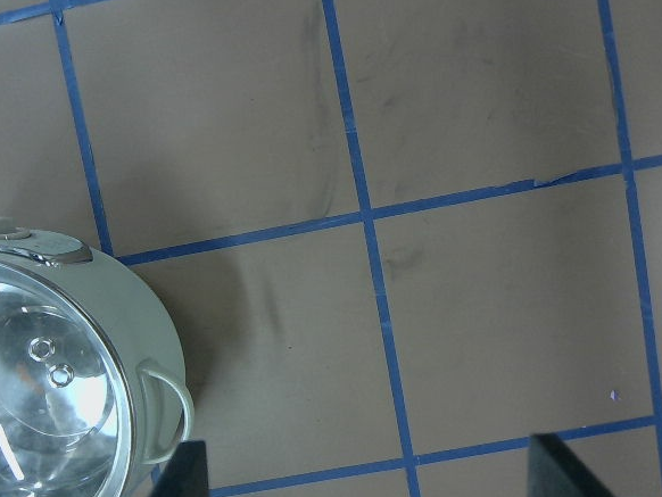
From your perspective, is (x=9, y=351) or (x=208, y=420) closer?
(x=9, y=351)

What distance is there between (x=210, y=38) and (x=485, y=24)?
243mm

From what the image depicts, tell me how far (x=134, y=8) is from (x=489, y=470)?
1.759ft

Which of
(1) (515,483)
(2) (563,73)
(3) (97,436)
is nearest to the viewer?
(3) (97,436)

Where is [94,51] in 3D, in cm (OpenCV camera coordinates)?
(-21.3, -17.8, 47.3)

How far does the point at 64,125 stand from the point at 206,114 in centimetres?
13.2

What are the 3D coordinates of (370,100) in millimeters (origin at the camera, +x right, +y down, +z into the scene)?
(35, -132, 470)

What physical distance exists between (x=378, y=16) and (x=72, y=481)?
460 mm

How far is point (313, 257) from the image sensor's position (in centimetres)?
48.5

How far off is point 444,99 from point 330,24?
0.121 metres

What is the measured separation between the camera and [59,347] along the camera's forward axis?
420mm

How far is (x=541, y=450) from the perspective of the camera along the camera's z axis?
0.444 ft

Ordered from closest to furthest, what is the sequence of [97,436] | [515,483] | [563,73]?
[97,436]
[563,73]
[515,483]

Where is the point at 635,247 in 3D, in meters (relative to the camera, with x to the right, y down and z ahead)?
(0.275, -0.001, 0.476)

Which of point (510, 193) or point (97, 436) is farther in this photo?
point (510, 193)

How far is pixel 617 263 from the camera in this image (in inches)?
18.79

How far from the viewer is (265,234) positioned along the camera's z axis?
484mm

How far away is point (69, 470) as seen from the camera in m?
0.411

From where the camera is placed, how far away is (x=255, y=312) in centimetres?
49.1

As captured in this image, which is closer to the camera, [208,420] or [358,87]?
[358,87]

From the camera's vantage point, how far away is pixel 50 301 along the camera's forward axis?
1.185 ft

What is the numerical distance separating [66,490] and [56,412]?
60 mm

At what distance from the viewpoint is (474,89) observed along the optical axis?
0.467 m
